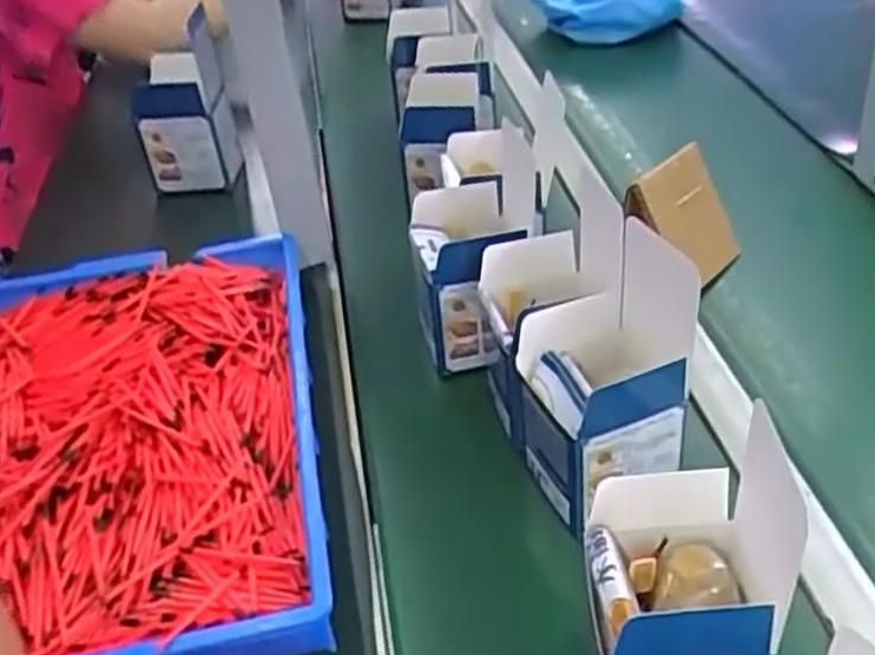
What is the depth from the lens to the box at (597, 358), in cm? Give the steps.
Opposite edges: (624, 221), (593, 498)
True size across the line of sight ≈ 18.2 cm
Size in pixels = √((624 - 593)² + (498 - 221)²) = 279 px
Focal length ≈ 900 px
Depth = focal length × true size / size in pixels = 900 × 18.2 / 279 = 58.7 cm
